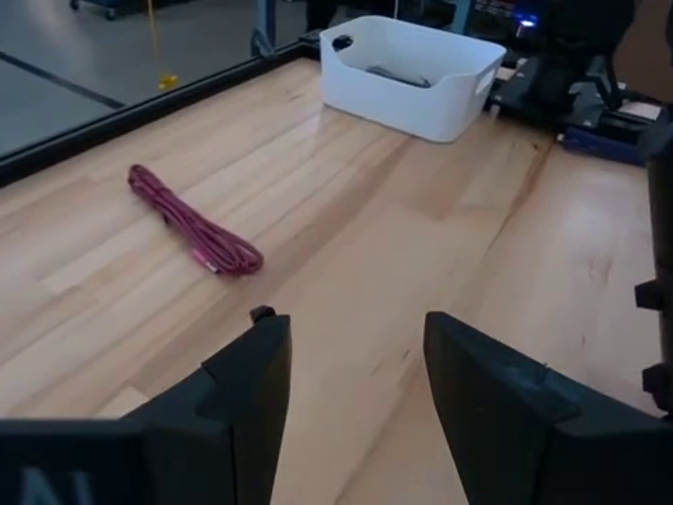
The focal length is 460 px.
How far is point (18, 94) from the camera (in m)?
2.490
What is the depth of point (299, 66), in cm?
67.3
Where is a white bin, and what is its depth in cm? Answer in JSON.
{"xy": [418, 51], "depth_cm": 59.3}
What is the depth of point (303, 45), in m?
0.699
